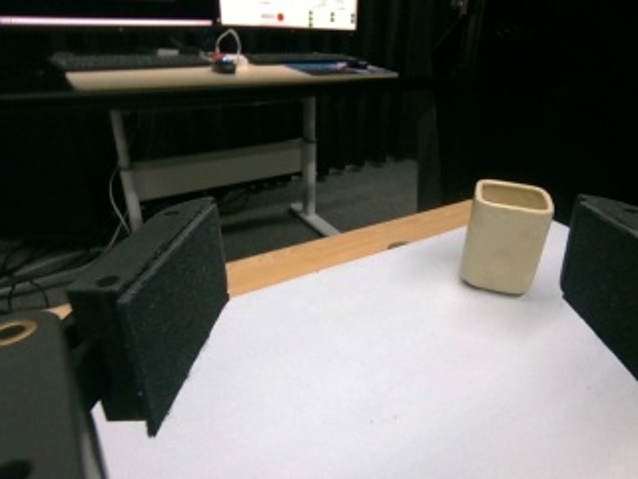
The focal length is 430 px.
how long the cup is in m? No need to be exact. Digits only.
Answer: 0.13
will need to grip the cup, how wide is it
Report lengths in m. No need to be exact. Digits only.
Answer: 0.08
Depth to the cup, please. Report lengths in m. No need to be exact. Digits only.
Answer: 0.45
